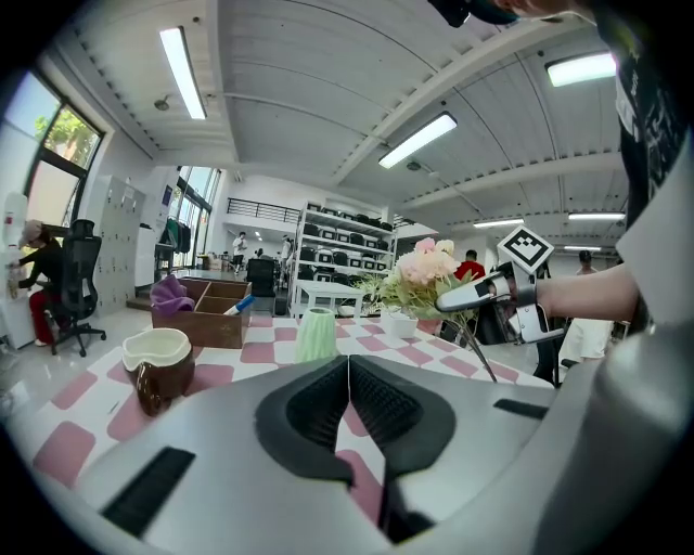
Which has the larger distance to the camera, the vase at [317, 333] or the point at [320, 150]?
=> The point at [320, 150].
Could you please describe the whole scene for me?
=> A gripper points over a table with a pink and white checked covering, which holds a brown and cream mug, a pale green vase, a wooden box and some flowers. On the right, someone's arm reaches in with a gripping device that carries a black and white square marker. Behind is a large, bright room with shelves, office chairs, lockers and several people.
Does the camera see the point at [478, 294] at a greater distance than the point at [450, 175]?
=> No.
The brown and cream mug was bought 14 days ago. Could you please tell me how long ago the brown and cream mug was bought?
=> The mug was bought 14 days ago.
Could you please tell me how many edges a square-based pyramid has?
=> Eight edges
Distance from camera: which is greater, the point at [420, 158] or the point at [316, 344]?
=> The point at [420, 158].
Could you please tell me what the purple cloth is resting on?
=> The purple cloth is resting on a brown wooden box with compartments.
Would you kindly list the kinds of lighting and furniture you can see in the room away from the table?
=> Ceiling lights, office chairs, lockers, shelves
